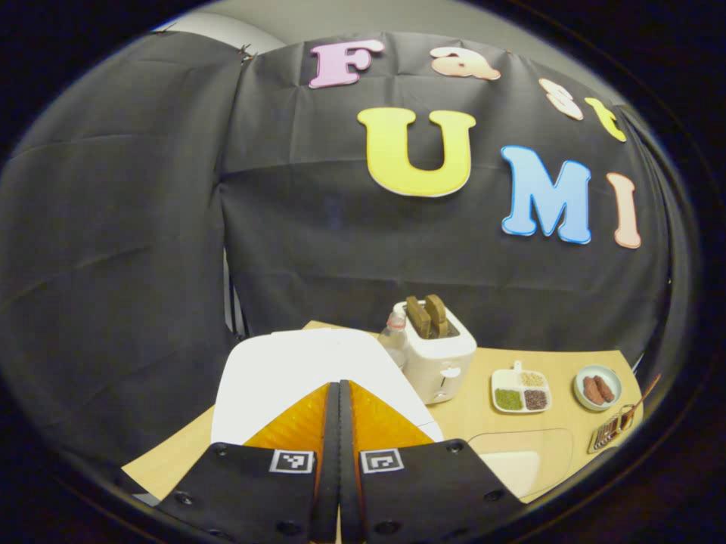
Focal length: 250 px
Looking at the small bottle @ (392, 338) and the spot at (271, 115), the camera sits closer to the small bottle @ (392, 338).
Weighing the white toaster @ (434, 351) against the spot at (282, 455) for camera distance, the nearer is the spot at (282, 455).
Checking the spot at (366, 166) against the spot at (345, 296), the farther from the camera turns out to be the spot at (345, 296).
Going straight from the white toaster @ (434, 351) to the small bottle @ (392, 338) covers 90 millimetres.
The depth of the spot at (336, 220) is 725 millimetres.
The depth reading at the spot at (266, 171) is 706 millimetres.
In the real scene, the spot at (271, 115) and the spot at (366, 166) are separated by 428 millimetres, point to point.
